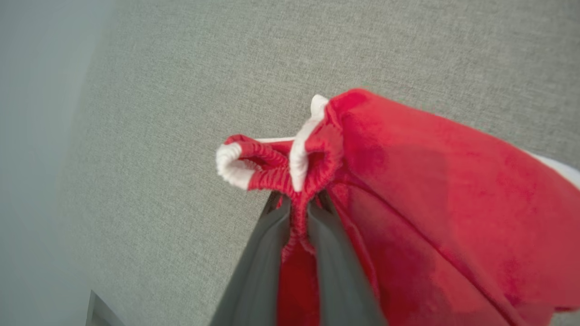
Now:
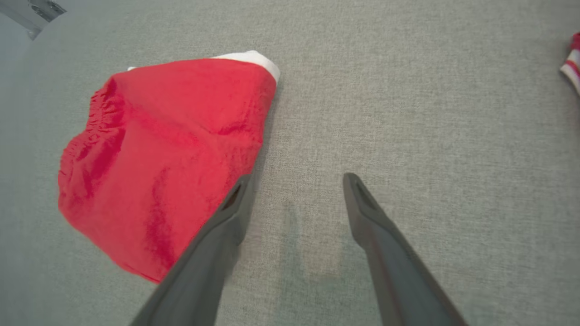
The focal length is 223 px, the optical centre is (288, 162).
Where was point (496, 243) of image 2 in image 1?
out of view
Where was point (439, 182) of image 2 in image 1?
out of view
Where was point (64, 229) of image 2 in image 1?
[194, 284]
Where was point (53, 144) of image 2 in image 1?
[175, 167]
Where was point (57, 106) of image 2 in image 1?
[176, 110]
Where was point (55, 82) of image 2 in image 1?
[170, 69]
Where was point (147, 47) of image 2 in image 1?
[322, 58]
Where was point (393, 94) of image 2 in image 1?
out of view
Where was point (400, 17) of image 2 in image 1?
out of view
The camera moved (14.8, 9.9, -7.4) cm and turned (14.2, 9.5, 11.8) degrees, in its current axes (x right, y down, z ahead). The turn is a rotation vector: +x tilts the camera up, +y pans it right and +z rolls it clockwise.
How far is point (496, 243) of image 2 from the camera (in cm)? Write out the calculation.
Match in image 1: out of view, so can't triangulate
Estimated depth ≈ 13.3 cm
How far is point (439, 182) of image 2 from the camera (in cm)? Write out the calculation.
Match in image 1: out of view, so can't triangulate
Estimated depth ≈ 14.8 cm
